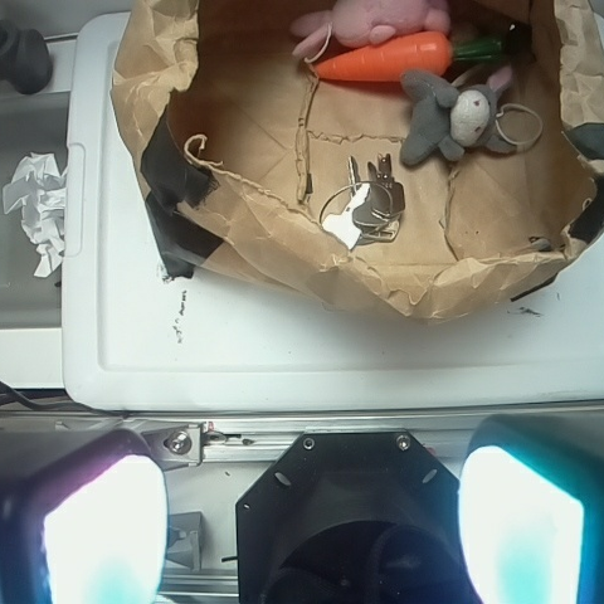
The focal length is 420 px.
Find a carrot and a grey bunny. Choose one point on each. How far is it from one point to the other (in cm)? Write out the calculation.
Carrot: at (384, 57), depth ≈ 26.7 cm
Grey bunny: at (451, 113), depth ≈ 25.5 cm
Gap in the image plane ≈ 5.9 cm
Depth gap = 26.7 - 25.5 = 1.2 cm
Distance = sqrt(gap in the image plane^2 + depth gap^2) = sqrt(5.9^2 + 1.2^2) = 6.0 cm
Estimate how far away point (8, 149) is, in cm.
30.8
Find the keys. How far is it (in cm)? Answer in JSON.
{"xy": [368, 209], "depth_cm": 28.8}
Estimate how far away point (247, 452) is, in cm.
28.3
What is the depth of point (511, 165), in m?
0.287
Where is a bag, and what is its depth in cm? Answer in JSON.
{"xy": [295, 232], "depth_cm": 17.2}
